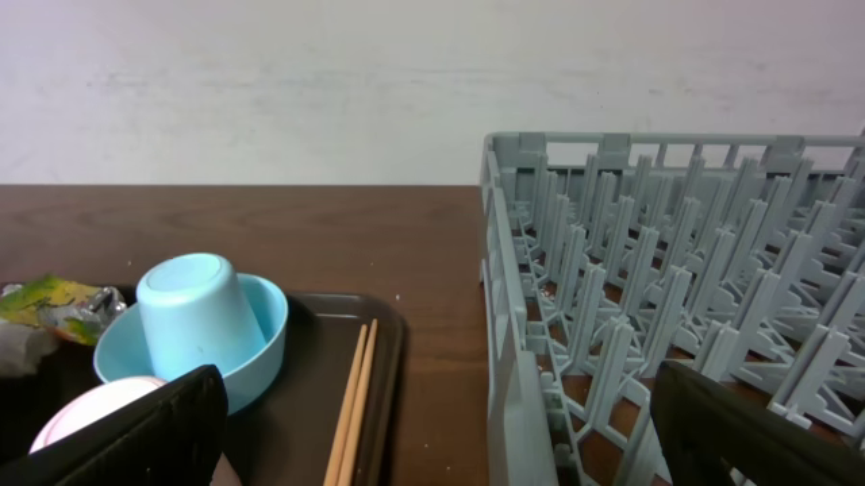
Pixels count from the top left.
For someone standing in front of the camera and facing it, is the light-blue cup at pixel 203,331 to their left or right? Answer: right
Hand placement for shoving the light-blue cup away from the gripper: left or right side of it, from the camera's view? Answer: right
From the middle of the image, which direction, left or right, should a sideways sweep go so that it meets the blue bowl at pixel 122,357 on its way to the border? Answer: left
